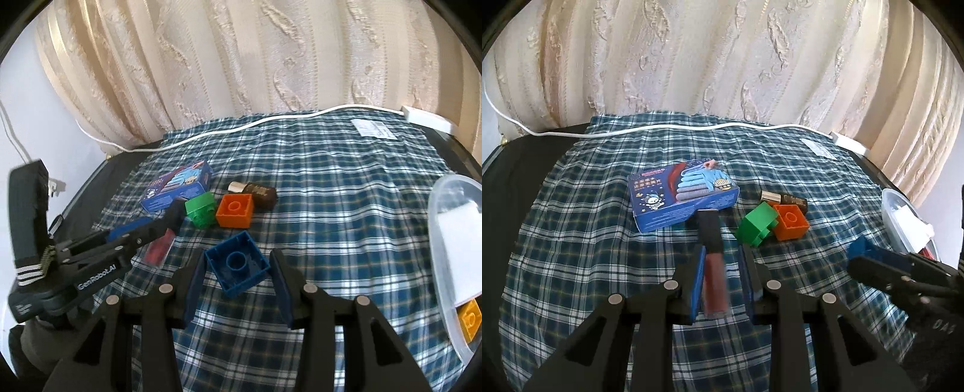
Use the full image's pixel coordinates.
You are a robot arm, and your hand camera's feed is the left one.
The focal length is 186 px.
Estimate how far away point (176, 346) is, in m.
0.121
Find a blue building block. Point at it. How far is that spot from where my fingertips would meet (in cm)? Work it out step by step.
Where the fingertips would meet: pixel (238, 257), depth ≈ 12.9 cm
Blue building block: pixel (237, 268), depth ≈ 11.7 cm
Forward = object depth − fingertip depth = 11.7 − 12.9 = -1.2 cm
Right of the fingertips ≈ -0.1 cm
Down from the fingertips ≈ 0.4 cm
Straight-line distance = √(forward² + right² + down²) = √((-1.2)² + (-0.1)² + 0.4²) = 1.3 cm
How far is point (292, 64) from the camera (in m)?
0.283
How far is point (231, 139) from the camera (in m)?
0.349
